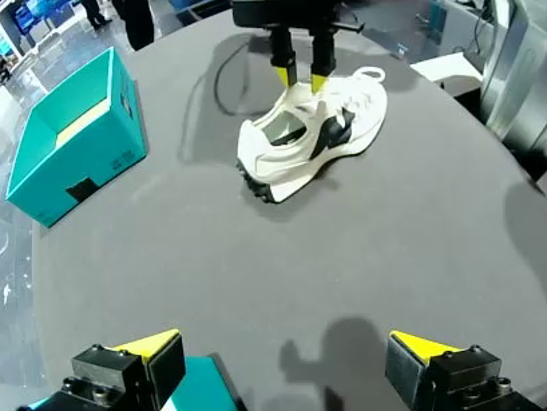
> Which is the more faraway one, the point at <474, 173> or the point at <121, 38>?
The point at <121, 38>
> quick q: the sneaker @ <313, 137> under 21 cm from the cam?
No
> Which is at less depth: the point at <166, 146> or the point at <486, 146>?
The point at <486, 146>
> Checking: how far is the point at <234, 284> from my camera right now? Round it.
Around 37 cm
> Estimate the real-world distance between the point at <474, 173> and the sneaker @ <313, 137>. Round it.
Around 28 cm
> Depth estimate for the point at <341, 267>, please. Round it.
Around 36 cm
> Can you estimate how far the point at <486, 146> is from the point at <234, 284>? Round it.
Around 50 cm
